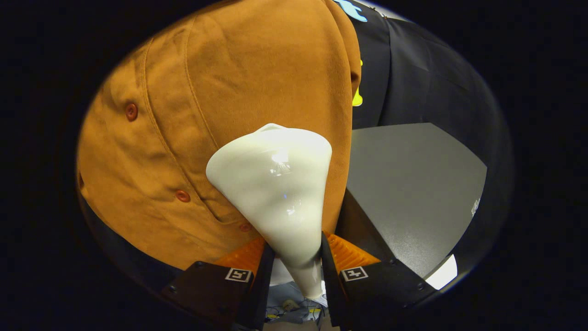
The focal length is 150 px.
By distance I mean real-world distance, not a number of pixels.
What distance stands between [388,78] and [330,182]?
0.911 m

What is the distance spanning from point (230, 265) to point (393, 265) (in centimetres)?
10.4

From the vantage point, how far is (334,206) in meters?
0.175

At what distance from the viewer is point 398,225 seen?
0.454 feet

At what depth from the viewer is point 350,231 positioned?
0.197 m

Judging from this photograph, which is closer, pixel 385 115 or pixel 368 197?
pixel 368 197

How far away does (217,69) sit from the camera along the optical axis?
66mm

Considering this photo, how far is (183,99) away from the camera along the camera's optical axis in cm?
6.7

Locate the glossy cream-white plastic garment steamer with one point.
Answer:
(275, 184)

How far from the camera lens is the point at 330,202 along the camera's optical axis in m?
0.168

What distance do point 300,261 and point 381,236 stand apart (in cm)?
9.6

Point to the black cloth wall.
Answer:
[413, 69]

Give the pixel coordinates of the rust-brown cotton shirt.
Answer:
[220, 92]

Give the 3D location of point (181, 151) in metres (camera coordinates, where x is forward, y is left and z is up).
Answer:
(0.085, 0.086, 0.017)

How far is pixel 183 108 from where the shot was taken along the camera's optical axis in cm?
7.1

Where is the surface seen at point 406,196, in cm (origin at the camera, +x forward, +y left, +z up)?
(16.4, -14.8, -4.0)

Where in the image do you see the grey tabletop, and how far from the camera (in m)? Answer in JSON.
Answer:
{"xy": [413, 184], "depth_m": 0.178}

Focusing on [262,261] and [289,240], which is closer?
[262,261]

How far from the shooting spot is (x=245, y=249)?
0.101 m

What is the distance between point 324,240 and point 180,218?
13.9cm

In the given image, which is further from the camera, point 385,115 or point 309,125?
point 385,115
